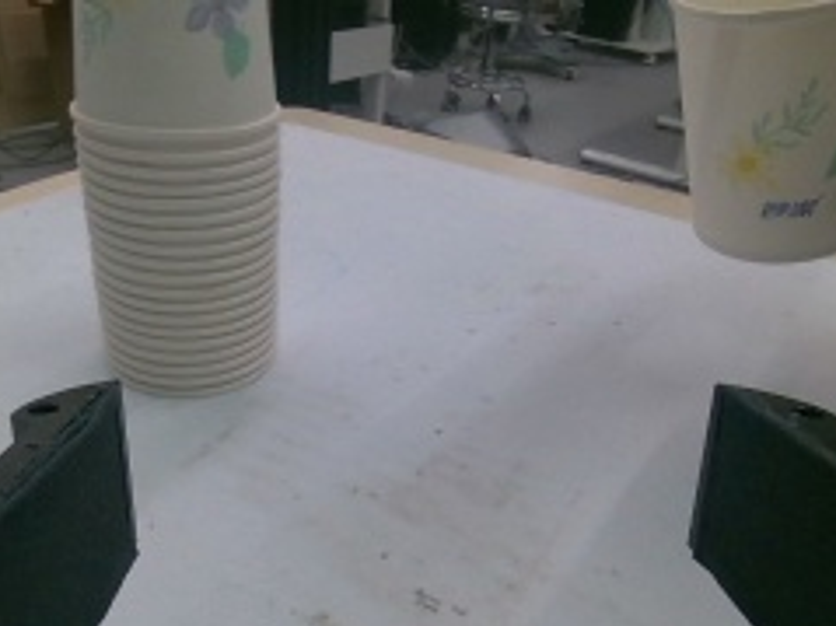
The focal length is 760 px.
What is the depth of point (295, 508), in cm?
25.0
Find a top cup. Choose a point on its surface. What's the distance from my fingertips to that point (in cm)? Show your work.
Where the fingertips would meet: at (411, 469), depth ≈ 11.4 cm
Top cup: at (173, 57), depth ≈ 23.1 cm
Forward = object depth - fingertip depth = 23.1 - 11.4 = 11.7 cm
Right of the fingertips ≈ -6.3 cm
Down from the fingertips ≈ -11.8 cm
Distance = √(forward² + right² + down²) = √(11.7² + (-6.3)² + (-11.8)²) = 17.8 cm
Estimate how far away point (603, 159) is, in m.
2.679
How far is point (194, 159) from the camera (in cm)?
24.7
